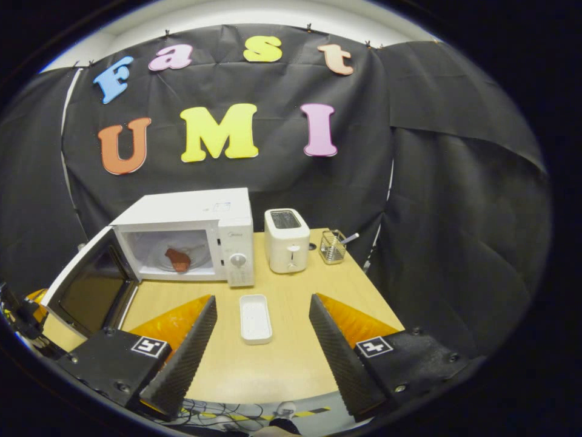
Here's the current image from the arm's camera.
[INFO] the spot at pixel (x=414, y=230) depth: 0.854 meters.
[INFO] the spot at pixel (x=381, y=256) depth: 1.152 meters.
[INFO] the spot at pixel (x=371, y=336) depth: 0.079 meters.
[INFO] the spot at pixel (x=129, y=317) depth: 0.338 meters.
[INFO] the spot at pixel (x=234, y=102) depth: 0.747 meters.
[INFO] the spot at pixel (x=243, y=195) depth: 0.639 meters.
